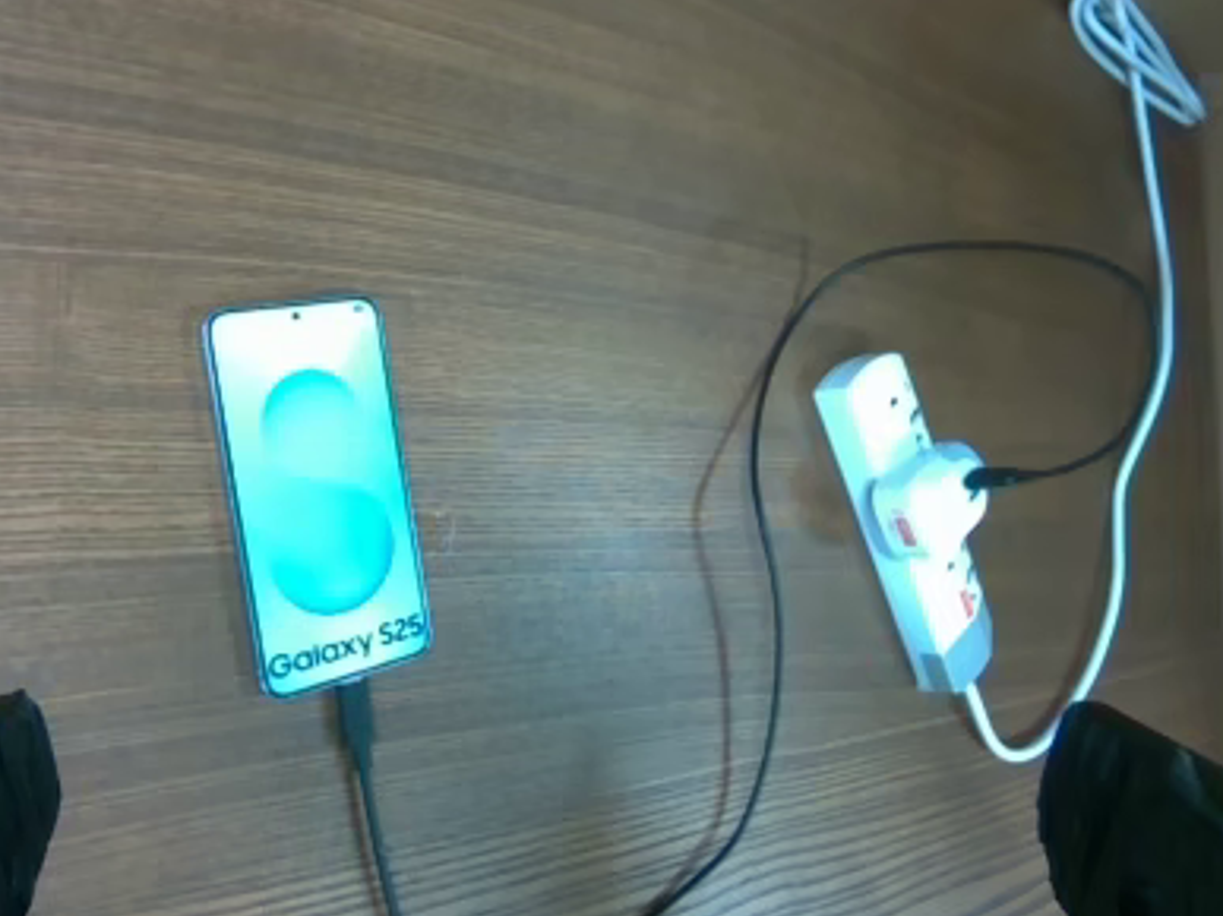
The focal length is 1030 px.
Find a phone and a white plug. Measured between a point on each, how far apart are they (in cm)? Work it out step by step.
Phone: at (298, 371), depth ≈ 38.5 cm
White plug: at (918, 510), depth ≈ 53.6 cm
Offset across the image ≈ 29.3 cm
Depth offset = 53.6 − 38.5 = 15.1 cm
Total distance = √(offset across the image² + depth offset²) = √(29.3² + 15.1²) = 33.0 cm
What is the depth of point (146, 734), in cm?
35.2
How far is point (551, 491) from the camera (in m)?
0.458
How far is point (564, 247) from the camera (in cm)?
47.1
